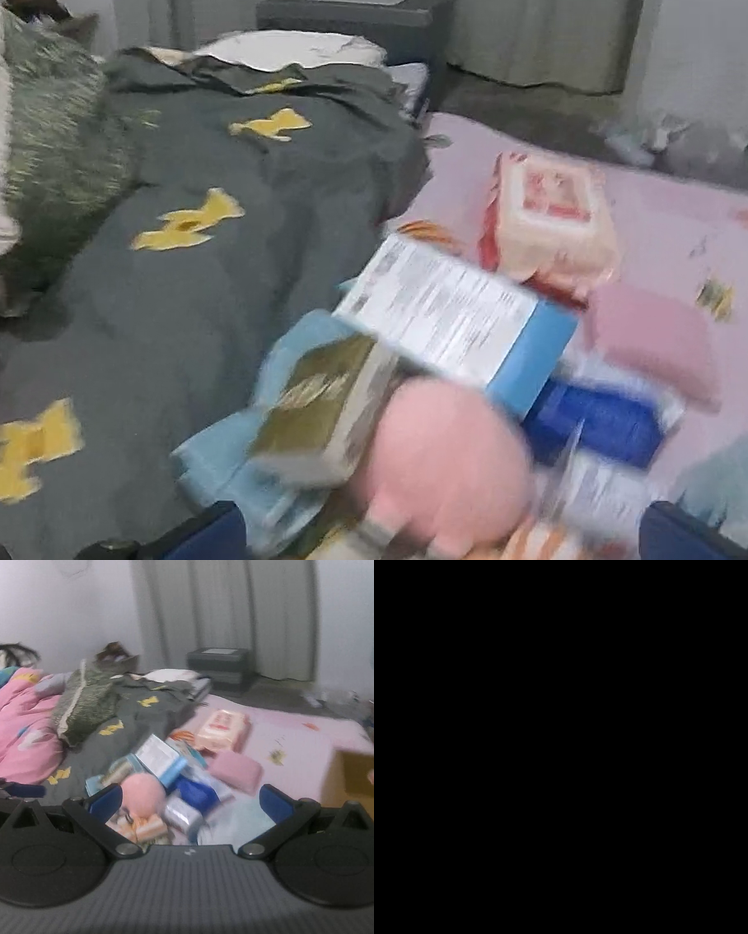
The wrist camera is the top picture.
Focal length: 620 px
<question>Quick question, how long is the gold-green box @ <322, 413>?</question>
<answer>8.1 cm</answer>
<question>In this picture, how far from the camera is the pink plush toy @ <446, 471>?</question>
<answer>27.7 cm</answer>
